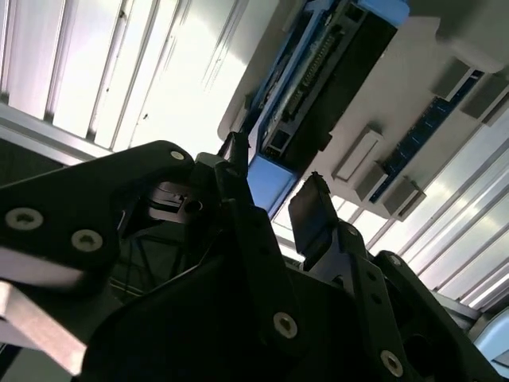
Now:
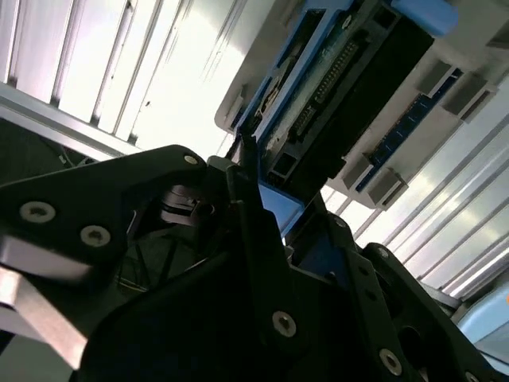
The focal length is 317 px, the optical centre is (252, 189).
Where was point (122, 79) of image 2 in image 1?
[117, 90]
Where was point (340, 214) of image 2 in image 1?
[353, 223]
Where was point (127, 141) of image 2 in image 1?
hidden
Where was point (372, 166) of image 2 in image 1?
[387, 176]
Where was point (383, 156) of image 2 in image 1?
[399, 164]
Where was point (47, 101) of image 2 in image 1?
[40, 117]
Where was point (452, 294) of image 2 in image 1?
[470, 305]
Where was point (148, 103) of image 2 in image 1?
[146, 116]
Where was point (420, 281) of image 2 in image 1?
[436, 292]
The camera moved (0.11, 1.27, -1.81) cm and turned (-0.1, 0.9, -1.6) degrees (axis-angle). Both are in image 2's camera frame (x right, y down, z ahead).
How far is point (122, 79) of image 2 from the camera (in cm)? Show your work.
In image 1: (117, 90)
Lens distortion: small
Without the rotation = (117, 90) rotated by (0.1, -0.9, 1.6) degrees = (114, 85)
Parallax in x = 114 - 122 = -8 px, too small to triangulate
Estimated depth ≈ 29.8 cm
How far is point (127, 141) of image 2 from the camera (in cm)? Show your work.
In image 1: hidden, so can't triangulate
Estimated depth ≈ 33.0 cm
